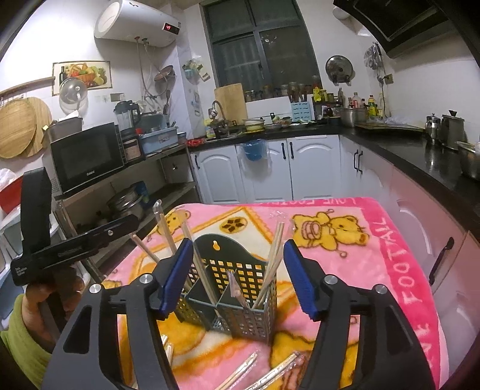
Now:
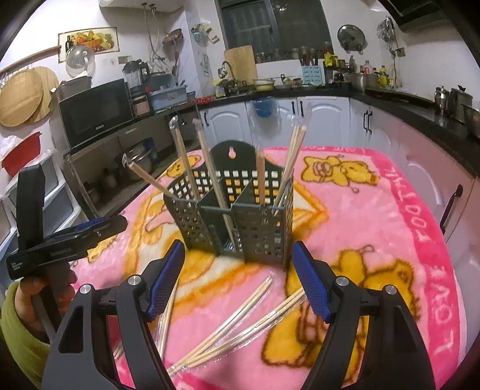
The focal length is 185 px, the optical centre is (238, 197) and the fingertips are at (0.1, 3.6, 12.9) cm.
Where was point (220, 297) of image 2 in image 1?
[211, 368]
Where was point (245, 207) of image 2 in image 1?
[229, 307]
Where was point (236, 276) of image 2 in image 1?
[225, 350]
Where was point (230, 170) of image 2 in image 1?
[215, 260]
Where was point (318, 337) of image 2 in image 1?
out of view
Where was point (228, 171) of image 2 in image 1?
[213, 260]
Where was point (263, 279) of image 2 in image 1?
[249, 354]
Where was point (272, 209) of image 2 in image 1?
[254, 311]
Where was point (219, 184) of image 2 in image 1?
[205, 271]
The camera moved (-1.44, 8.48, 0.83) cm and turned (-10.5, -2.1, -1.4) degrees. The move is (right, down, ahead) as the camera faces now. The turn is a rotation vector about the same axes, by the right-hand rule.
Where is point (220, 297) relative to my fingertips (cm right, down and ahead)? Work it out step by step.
Match in image 1: (211, 368)
Lens distortion: too large to triangulate
Depth by eye ≈ 22.5 cm
Right of the camera ≈ -2.5 cm
Down from the camera ≈ 13.7 cm
From the fingertips = (right, down, depth) - fingertips = (-2.5, 13.7, 22.5) - (0.1, 3.6, 12.9) = (-2.6, 10.1, 9.6) cm
Would the fingertips close on that exact spot? no
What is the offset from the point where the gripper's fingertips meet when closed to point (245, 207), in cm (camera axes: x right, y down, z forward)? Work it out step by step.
Match in image 1: (229, 307)
Lens distortion: too large to triangulate
Depth by eye ≈ 20.9 cm
Right of the camera = (x - centre x) * depth / focal length = (245 - 238) * 20.9 / 185 = 0.8 cm
Down from the camera = (y - centre y) * depth / focal length = (207 - 197) * 20.9 / 185 = 1.1 cm
From the fingertips = (right, down, depth) - fingertips = (0.8, 1.1, 20.9) - (0.1, 3.6, 12.9) = (0.7, -2.5, 8.0) cm
Would the fingertips close on that exact spot? no
